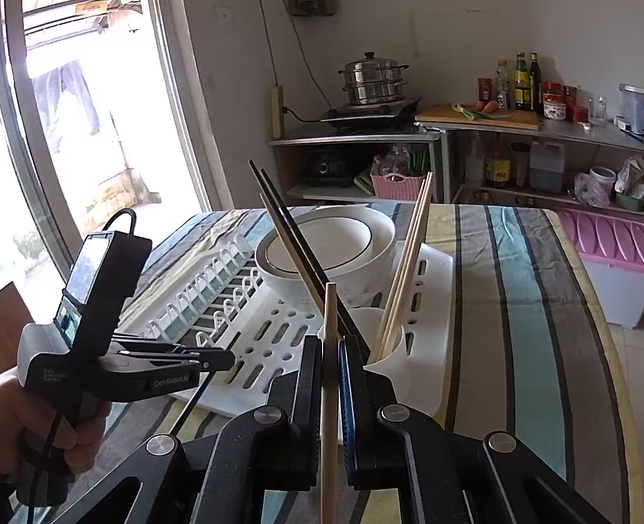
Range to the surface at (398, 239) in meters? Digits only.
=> 0.49
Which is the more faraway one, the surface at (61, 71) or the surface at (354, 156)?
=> surface at (61, 71)
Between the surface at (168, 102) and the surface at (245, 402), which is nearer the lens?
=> surface at (245, 402)
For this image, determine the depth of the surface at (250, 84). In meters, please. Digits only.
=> 1.26
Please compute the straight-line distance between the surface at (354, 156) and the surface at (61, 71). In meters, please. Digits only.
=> 2.36
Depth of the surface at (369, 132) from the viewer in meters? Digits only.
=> 1.20
